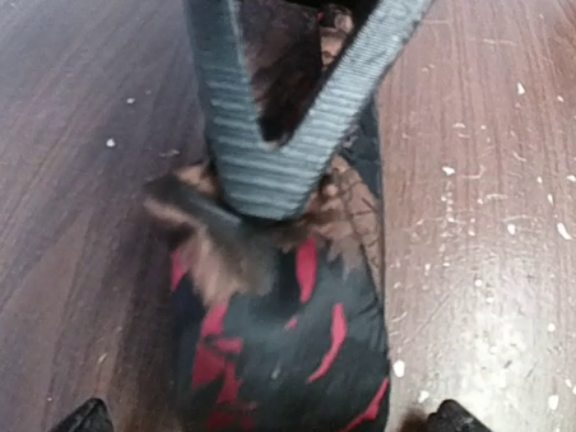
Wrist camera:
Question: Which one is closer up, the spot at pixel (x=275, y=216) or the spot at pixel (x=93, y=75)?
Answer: The nearer one is the spot at pixel (x=275, y=216).

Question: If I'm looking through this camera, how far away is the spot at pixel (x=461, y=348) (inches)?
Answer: The depth is 4.3 in.

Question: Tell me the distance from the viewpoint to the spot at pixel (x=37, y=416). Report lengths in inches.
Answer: About 3.8 in from the camera.

